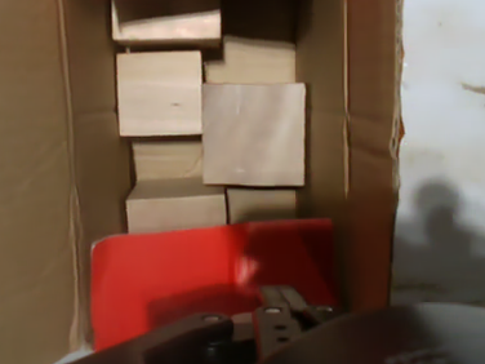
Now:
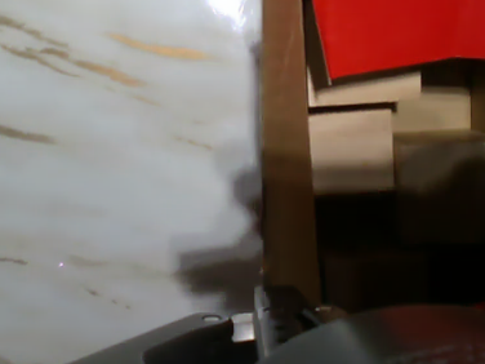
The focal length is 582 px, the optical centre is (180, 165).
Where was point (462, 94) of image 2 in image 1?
[287, 50]
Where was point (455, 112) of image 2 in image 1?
[281, 69]
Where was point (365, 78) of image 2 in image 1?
[168, 14]
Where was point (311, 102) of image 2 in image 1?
[115, 35]
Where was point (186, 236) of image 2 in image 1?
hidden
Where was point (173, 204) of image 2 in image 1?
hidden
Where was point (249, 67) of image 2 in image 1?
hidden
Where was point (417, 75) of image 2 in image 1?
[217, 14]
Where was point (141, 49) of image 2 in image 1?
out of view
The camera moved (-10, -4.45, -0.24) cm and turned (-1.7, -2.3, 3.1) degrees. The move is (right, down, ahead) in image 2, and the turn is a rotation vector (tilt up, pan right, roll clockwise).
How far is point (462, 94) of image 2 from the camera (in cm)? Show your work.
In image 1: (287, 50)
Lens distortion: small
Corrected for the turn = (287, 50) rotated by (1.7, 2.3, -3.1) degrees = (305, 25)
Shift in x = 305 − 462 = -157 px
Pixels from centre = 305 − 180 = 125 px
Depth = (focal length × move right − pixels from centre × move ahead) / shift = (582 × (-10) − 125 × (-0.24)) / (-157) = (-5820 − (-30)) / (-157) = -5790 / (-157) = 36.9 cm
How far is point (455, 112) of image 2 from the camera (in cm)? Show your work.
In image 1: (281, 69)
Lens distortion: small
Corrected for the turn = (281, 69) rotated by (1.7, 2.3, -3.1) degrees = (300, 44)
Shift in x = 300 − 455 = -155 px
Pixels from centre = 300 − 180 = 120 px
Depth = (focal length × move right − pixels from centre × move ahead) / shift = (582 × (-10) − 120 × (-0.24)) / (-155) = (-5820 − (-28.8)) / (-155) = -5791.2 / (-155) = 37.4 cm
